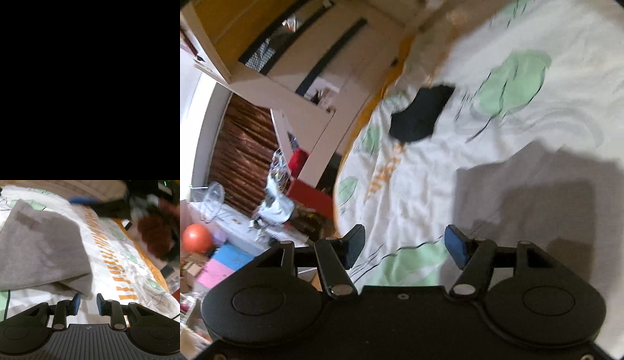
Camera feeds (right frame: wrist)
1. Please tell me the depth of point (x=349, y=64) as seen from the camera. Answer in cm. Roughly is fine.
109 cm
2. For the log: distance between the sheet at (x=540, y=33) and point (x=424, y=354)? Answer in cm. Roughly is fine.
63 cm
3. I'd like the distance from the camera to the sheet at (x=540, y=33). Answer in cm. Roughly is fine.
34 cm
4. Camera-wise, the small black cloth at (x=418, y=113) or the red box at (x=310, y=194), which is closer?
The small black cloth
